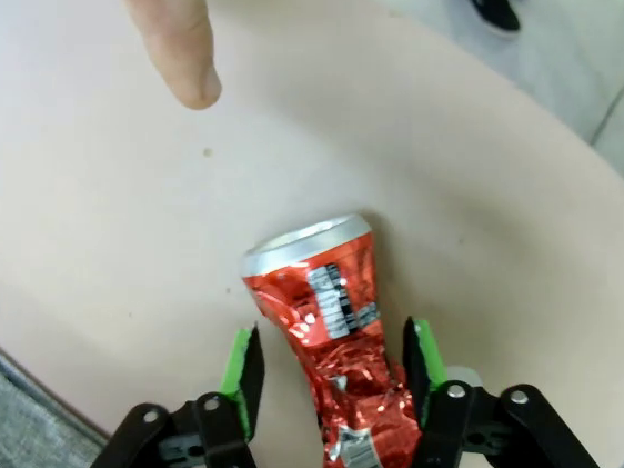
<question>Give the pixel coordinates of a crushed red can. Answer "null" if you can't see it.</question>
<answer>(334,331)</answer>
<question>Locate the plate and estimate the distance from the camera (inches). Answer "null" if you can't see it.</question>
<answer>null</answer>
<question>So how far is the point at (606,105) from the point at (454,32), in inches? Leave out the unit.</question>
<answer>18.4</answer>
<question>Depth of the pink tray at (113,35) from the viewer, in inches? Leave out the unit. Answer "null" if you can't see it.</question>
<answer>null</answer>
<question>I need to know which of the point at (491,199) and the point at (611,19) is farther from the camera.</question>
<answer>point at (611,19)</answer>
